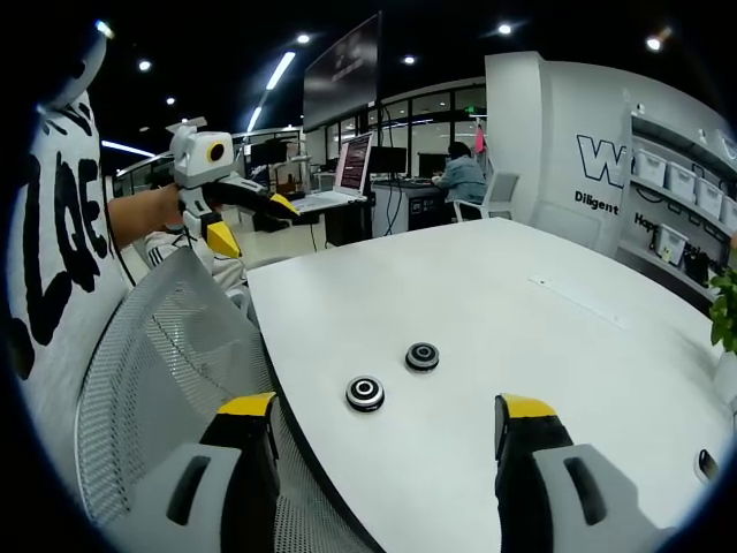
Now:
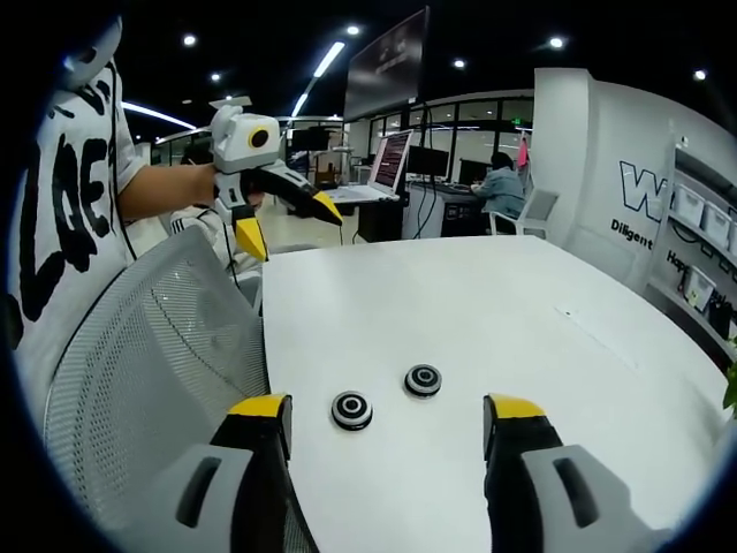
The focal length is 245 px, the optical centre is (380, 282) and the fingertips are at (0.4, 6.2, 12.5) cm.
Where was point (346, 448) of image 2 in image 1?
[364, 430]
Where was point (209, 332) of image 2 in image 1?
[215, 351]
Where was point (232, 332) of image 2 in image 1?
[236, 347]
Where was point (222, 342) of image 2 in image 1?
[229, 359]
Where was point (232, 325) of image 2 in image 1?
[235, 341]
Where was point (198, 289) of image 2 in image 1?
[198, 309]
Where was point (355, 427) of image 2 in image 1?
[370, 408]
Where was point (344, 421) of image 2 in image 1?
[360, 403]
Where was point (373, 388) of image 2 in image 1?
[379, 370]
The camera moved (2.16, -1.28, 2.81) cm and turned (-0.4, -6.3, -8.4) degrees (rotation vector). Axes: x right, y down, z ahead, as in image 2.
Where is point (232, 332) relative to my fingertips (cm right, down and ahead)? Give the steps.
Match in image 1: (236, 347)
Lens distortion: large, but it mostly cancels out here
Corrected for the turn = (236, 347) rotated by (0.4, 6.3, 8.4) degrees = (263, 323)
Parallax in x = 263 - 232 = 31 px
Pixels from centre = 263 - 380 = -117 px
Depth = (focal length * move right - pixels from centre * move ahead) / parallax = (245 * 2.16 - (-117) * 2.81) / 31 = (529.2 - (-328.77)) / 31 = 857.97 / 31 = 27.7 cm
Right of the camera ≈ -19.6 cm
Down from the camera ≈ 6.6 cm
From the fingertips = (right, down, depth) - fingertips = (-19.6, 6.6, 27.7) - (0.4, 6.2, 12.5) = (-20.0, 0.4, 15.2) cm
Between the fingers? no
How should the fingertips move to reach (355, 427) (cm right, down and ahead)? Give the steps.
Match in image 1: (370, 408)
Lens distortion: large, but it mostly cancels out here
Corrected for the turn = (370, 408) rotated by (0.4, 6.3, 8.4) degrees = (379, 405)
Parallax in x = 379 - 355 = 24 px
Pixels from centre = 379 - 380 = -1 px
Depth = (focal length * move right - pixels from centre * move ahead) / parallax = (245 * 2.16 - (-1) * 2.81) / 24 = (529.2 - (-2.81)) / 24 = 532.01 / 24 = 22.2 cm
Right of the camera ≈ -2.6 cm
Down from the camera ≈ 15.1 cm
From the fingertips = (right, down, depth) - fingertips = (-2.6, 15.1, 22.2) - (0.4, 6.2, 12.5) = (-3.0, 8.9, 9.7) cm
Between the fingers? no
